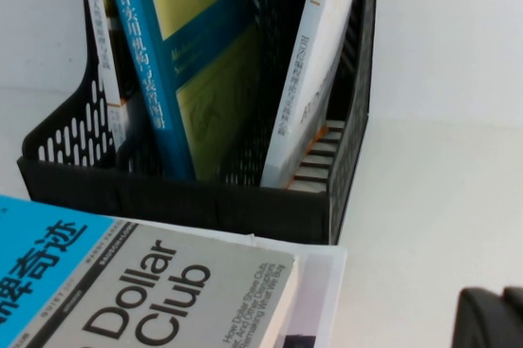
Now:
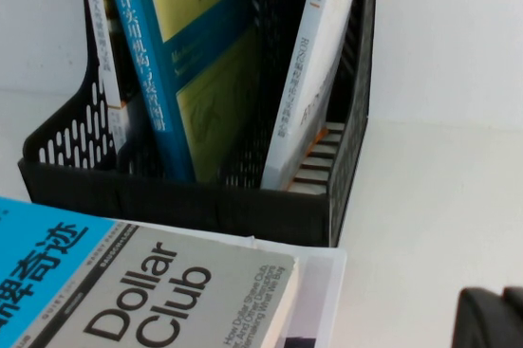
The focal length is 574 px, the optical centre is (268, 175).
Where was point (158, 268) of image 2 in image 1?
[158, 266]
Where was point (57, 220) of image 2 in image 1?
[56, 218]
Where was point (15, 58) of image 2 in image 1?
[15, 56]
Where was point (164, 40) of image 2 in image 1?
[164, 38]
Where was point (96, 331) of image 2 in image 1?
[95, 329]
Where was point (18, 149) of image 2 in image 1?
[17, 147]
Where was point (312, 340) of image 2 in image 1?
[312, 338]
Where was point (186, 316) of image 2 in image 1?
[185, 314]
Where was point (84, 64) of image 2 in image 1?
[83, 62]
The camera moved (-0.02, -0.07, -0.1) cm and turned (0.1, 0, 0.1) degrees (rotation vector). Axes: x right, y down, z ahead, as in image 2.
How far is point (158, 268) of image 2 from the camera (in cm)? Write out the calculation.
In image 1: (158, 266)
Lens distortion: small
Corrected for the turn = (158, 266) rotated by (-0.1, 0, -0.1) degrees = (158, 267)
Shift in y = 267 − 268 = -1 px, too small to triangulate
Depth by eye ≈ 34.6 cm
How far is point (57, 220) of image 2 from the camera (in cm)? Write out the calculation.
In image 1: (56, 218)
Lens distortion: small
Corrected for the turn = (56, 218) rotated by (-0.1, 0, -0.1) degrees = (56, 219)
Shift in x = 56 − 57 = -1 px, too small to triangulate
Depth by eye ≈ 38.5 cm
